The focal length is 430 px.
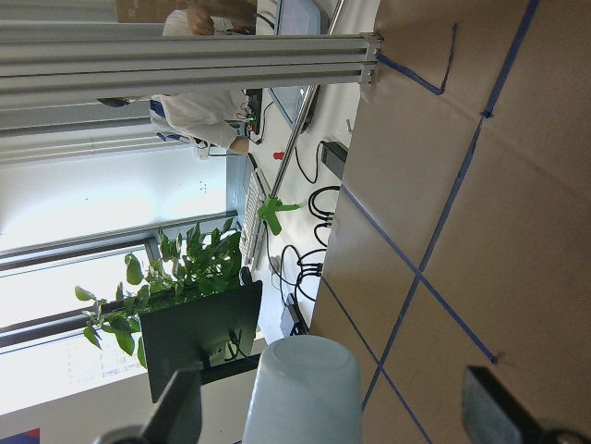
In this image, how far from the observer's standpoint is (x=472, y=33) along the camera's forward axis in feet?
1.543

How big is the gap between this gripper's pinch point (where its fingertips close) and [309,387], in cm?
6.2

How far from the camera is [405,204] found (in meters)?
0.631

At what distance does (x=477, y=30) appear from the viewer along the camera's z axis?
0.463m

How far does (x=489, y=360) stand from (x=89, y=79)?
57.9 cm

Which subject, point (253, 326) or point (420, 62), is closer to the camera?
point (420, 62)

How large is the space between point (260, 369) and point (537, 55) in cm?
38.6

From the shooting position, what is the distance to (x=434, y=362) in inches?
25.14

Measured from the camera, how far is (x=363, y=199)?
73.2 cm

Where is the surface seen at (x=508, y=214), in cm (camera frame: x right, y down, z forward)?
(23.2, -0.9, 47.2)

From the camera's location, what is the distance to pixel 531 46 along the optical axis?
0.412m

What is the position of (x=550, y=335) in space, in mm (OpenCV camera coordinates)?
(267, 119, 452)

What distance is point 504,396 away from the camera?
122 mm

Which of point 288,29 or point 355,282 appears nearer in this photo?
point 355,282

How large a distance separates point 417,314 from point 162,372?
31.96 inches

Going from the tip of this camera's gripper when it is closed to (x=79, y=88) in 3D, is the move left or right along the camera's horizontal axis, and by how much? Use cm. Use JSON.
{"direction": "left", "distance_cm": 25.3}

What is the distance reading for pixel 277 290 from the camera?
143.5 centimetres

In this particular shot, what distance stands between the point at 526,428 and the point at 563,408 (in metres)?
0.435

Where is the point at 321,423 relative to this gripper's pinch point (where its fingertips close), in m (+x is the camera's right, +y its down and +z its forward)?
(0.000, 0.041, 0.052)

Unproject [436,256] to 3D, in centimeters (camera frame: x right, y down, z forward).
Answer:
(19.1, 4.8, 59.1)

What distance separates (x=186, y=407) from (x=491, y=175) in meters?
0.447

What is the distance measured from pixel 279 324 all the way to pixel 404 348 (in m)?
0.811

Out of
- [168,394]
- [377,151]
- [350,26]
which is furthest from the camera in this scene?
[350,26]

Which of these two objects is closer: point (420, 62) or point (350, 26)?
point (420, 62)

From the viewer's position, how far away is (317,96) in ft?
3.145

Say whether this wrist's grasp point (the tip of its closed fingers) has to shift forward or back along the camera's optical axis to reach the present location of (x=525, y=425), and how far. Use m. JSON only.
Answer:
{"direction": "back", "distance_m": 0.050}

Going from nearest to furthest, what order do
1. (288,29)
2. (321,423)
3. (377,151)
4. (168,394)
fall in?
(168,394)
(321,423)
(377,151)
(288,29)
